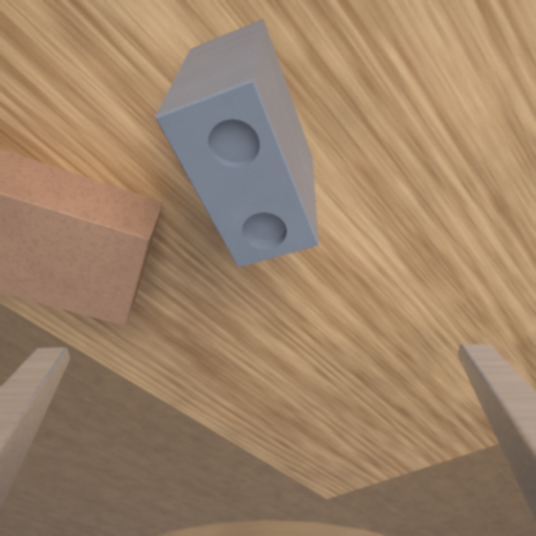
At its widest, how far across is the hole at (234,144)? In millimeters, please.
18 mm

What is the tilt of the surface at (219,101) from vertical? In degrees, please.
90 degrees

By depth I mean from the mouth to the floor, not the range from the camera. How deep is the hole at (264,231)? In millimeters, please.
6 mm

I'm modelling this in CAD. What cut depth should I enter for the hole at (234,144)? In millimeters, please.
4 mm

